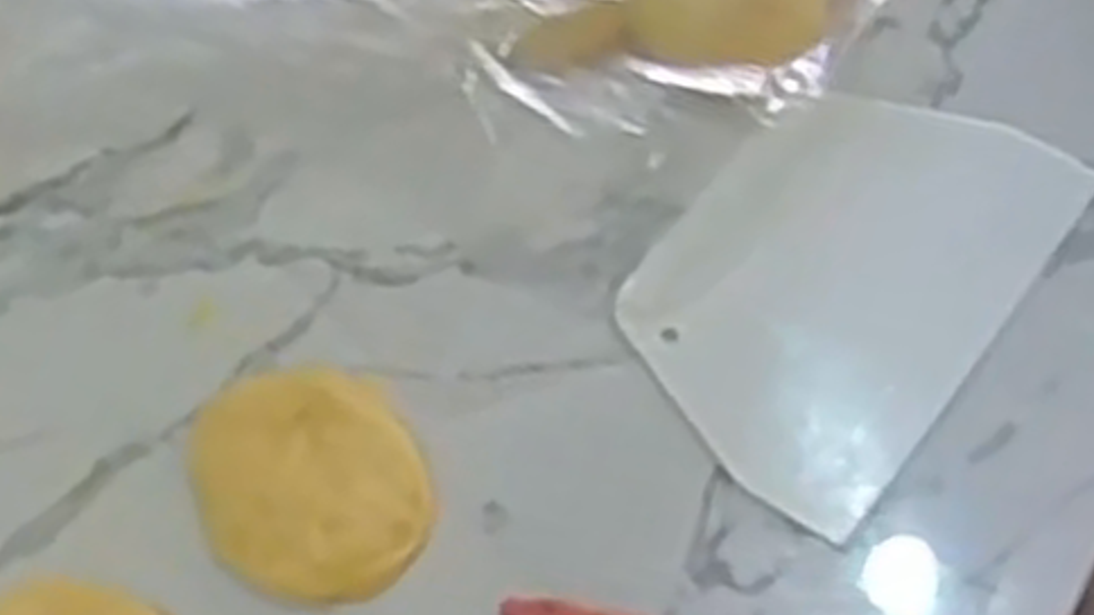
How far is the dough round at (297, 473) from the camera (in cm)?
60.6
